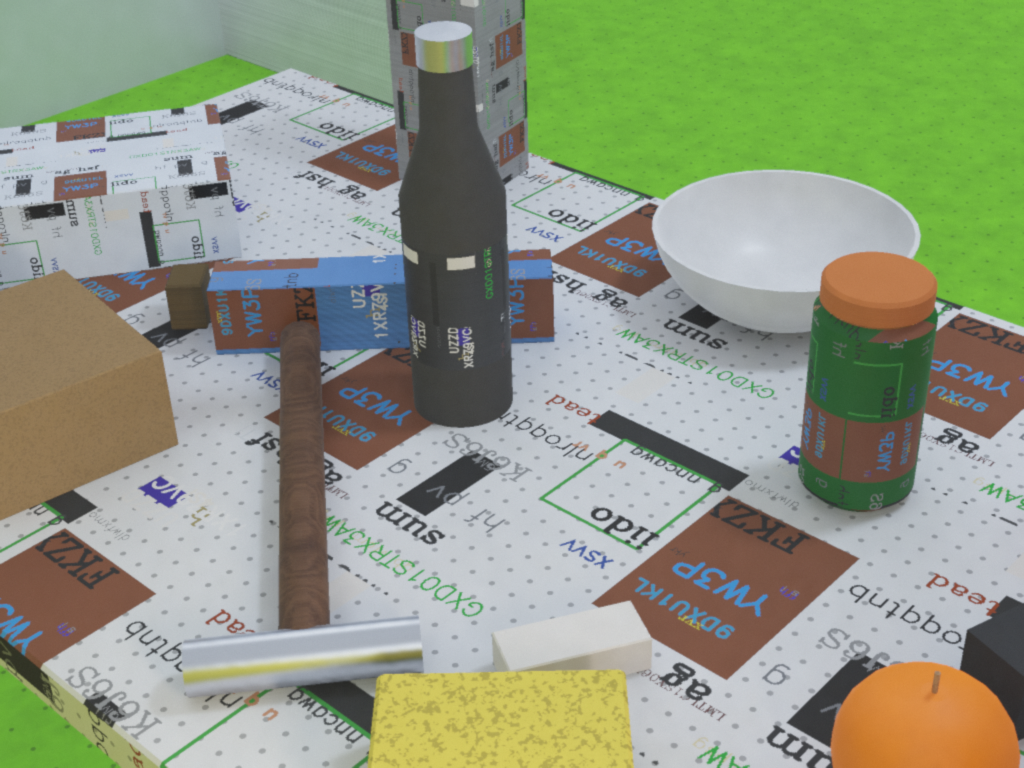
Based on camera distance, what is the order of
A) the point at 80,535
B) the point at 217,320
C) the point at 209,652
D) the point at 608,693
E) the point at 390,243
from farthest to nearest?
1. the point at 390,243
2. the point at 217,320
3. the point at 80,535
4. the point at 209,652
5. the point at 608,693

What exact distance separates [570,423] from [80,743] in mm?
1169

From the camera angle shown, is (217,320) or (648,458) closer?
(648,458)

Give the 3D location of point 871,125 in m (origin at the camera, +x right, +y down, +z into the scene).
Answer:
(0.786, -0.565, 3.293)

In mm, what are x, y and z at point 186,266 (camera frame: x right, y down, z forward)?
(-214, -77, 993)

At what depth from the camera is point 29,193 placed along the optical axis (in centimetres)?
102.7

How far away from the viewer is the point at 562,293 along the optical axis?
101.6cm

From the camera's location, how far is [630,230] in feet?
3.577

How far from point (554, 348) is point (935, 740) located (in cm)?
42.8

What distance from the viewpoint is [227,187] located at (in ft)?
3.416

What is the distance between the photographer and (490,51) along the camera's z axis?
108.8 centimetres

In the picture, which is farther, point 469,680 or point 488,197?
point 488,197

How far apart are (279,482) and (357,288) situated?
0.165 metres

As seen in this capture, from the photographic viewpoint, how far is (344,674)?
0.701 metres

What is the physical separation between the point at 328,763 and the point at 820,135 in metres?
2.784

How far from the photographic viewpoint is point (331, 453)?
86.9cm

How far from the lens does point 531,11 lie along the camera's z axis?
13.024 feet

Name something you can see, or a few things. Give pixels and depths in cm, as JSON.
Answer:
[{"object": "bowl", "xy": [772, 241], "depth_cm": 103.8}]
